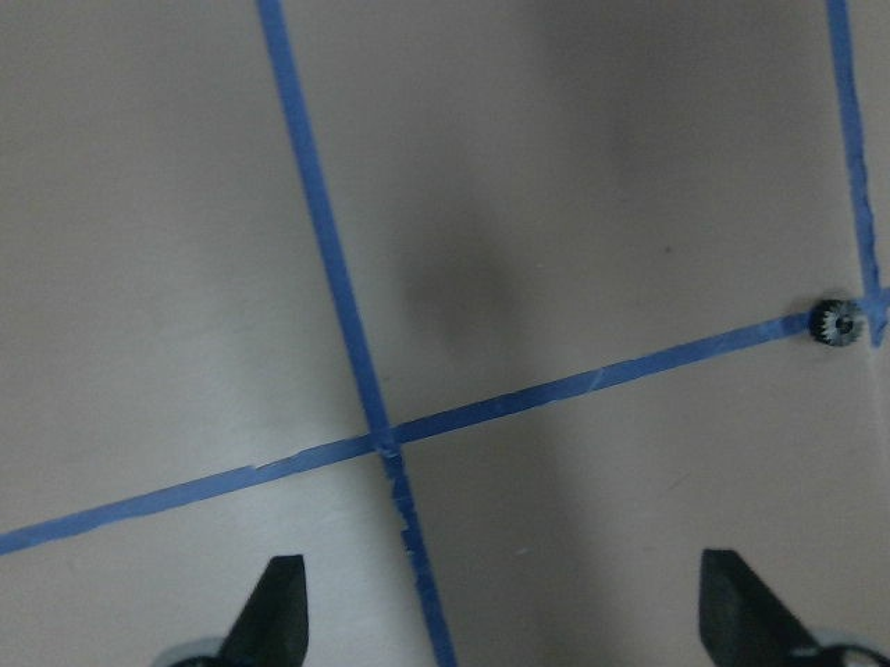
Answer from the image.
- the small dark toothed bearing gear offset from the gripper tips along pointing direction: 145 mm
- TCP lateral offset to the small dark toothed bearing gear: 166 mm to the right
